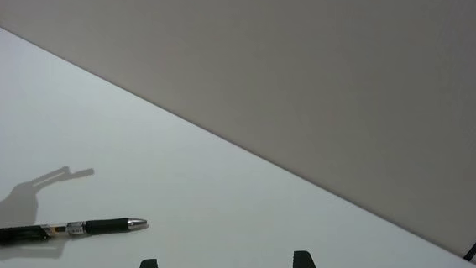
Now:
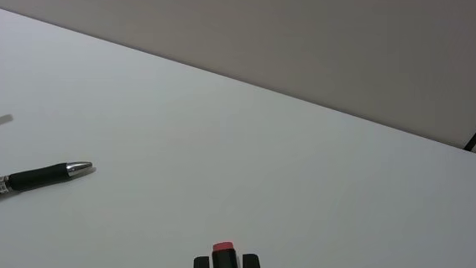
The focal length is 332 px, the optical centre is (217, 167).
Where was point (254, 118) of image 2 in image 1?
[282, 200]
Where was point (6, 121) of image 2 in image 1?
[89, 174]
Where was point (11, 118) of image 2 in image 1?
[93, 172]
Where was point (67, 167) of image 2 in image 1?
[128, 222]
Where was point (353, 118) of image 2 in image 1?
[368, 213]
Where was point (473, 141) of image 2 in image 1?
[473, 252]
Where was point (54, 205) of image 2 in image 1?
[114, 250]
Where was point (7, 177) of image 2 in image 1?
[84, 222]
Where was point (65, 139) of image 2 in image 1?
[130, 197]
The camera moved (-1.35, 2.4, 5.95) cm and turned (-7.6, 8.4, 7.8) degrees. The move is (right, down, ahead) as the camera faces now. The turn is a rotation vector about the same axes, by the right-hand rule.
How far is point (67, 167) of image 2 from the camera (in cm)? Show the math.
In image 1: (128, 222)
Lens distortion: small
With the camera's turn undone = (128, 222) rotated by (7.6, -8.4, -7.8) degrees = (81, 194)
Parallax in y = 194 − 167 = 27 px
Pixels from centre = 194 − 167 = 27 px
Depth = (focal length × move down − pixels from centre × move ahead) / parallax = (332 × 2.4 − 27 × 5.95) / 27 = (796.8 − 160.65) / 27 = 636.15 / 27 = 23.6 cm
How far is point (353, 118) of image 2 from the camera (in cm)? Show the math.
In image 1: (368, 213)
Lens distortion: small
With the camera's turn undone = (368, 213) rotated by (7.6, -8.4, -7.8) degrees = (314, 151)
Parallax in x = 314 − 353 = -39 px
Pixels from centre = 314 − 217 = 97 px
Depth = (focal length × move right − pixels from centre × move ahead) / parallax = (332 × (-1.35) − 97 × 5.95) / (-39) = (-448.2 − 577.15) / (-39) = -1025.35 / (-39) = 26.3 cm
